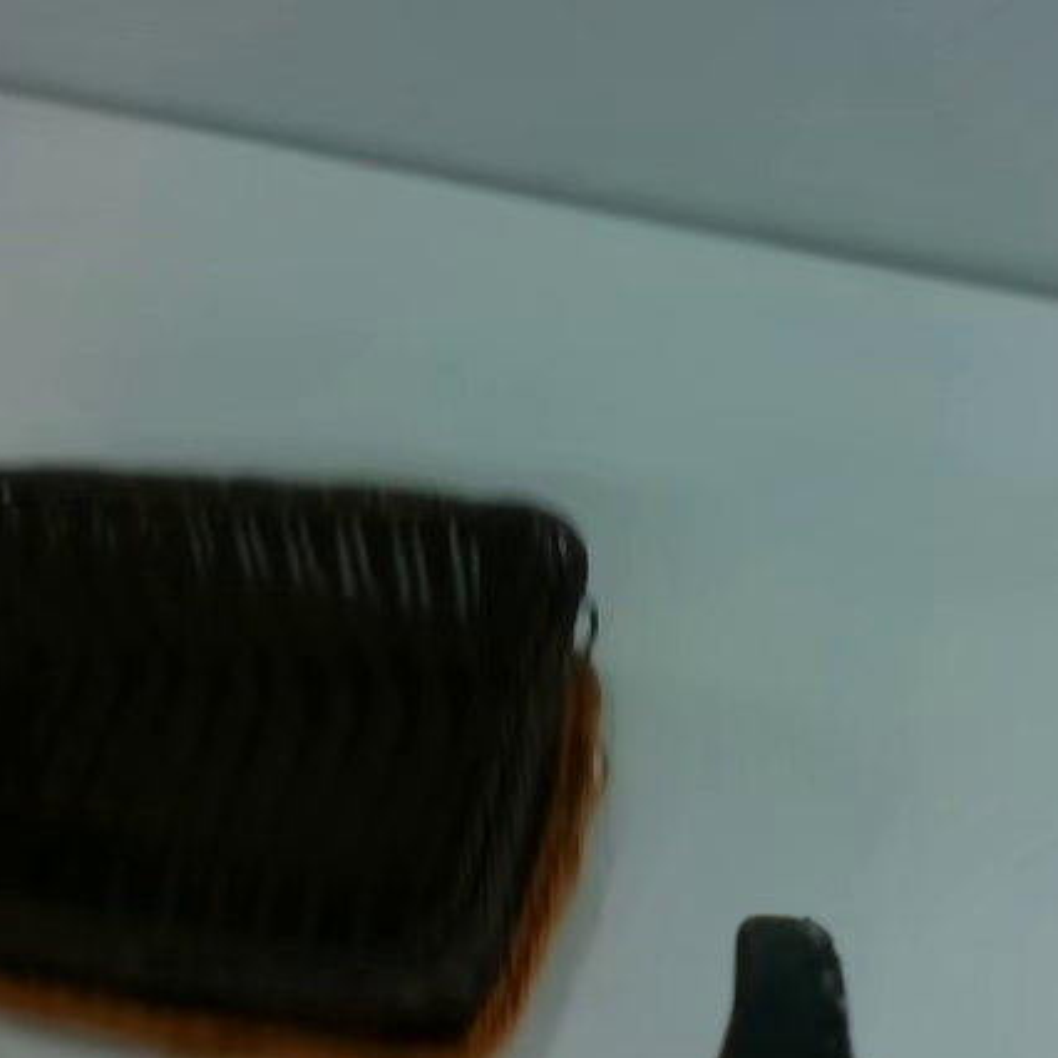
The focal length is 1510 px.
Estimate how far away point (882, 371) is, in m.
0.753
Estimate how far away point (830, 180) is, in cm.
76.3
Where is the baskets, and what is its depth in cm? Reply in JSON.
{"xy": [192, 748], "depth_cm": 67.0}
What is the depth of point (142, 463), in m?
0.744
